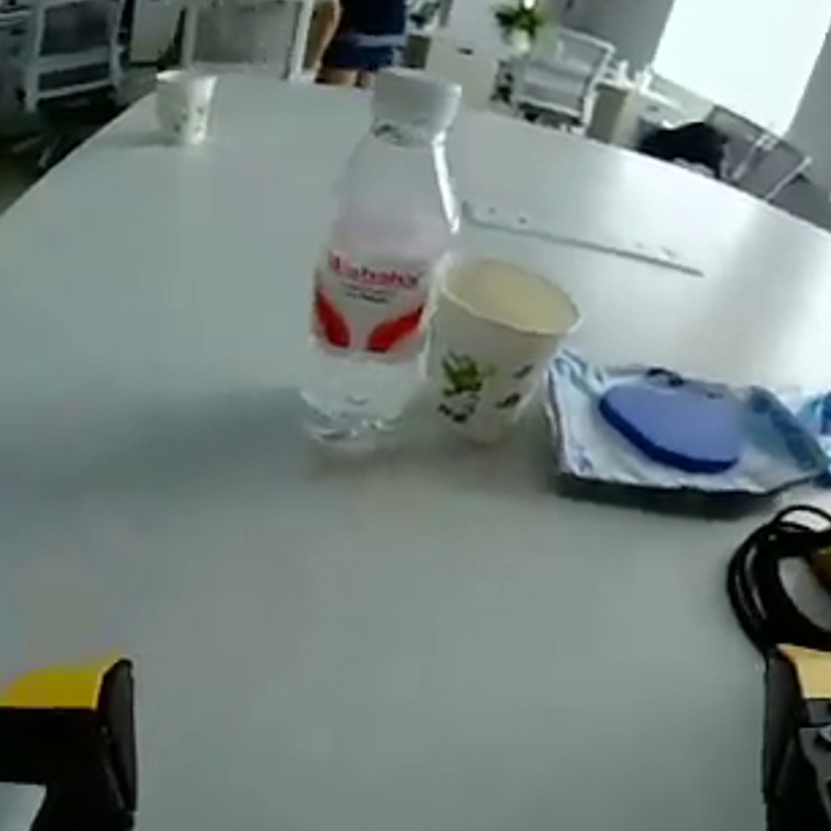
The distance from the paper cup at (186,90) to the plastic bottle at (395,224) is 49.9 cm.
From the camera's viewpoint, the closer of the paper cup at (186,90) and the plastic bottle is the plastic bottle.
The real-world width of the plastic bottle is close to 4.3 cm.
